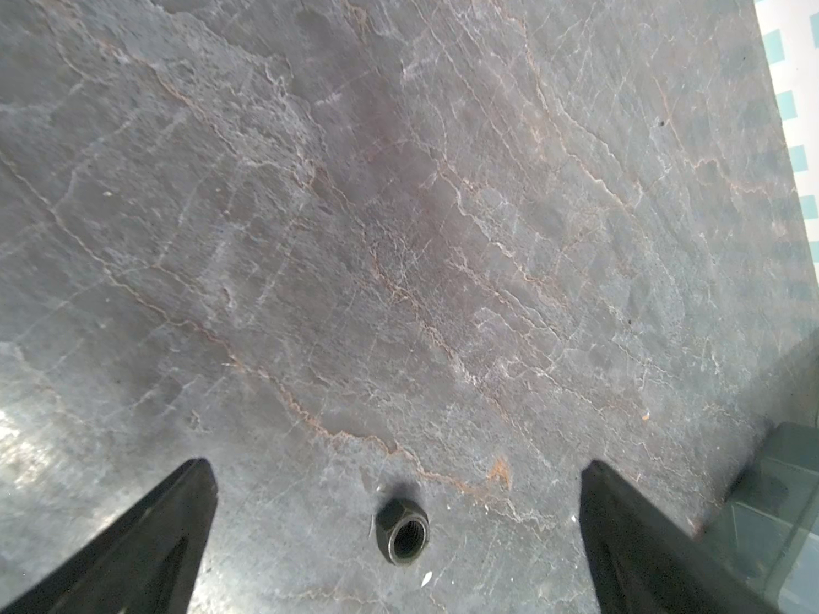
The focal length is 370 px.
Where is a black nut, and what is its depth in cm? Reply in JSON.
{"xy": [402, 523], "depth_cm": 15.5}
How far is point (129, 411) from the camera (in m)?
0.120
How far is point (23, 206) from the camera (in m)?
0.107
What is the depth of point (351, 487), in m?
0.157
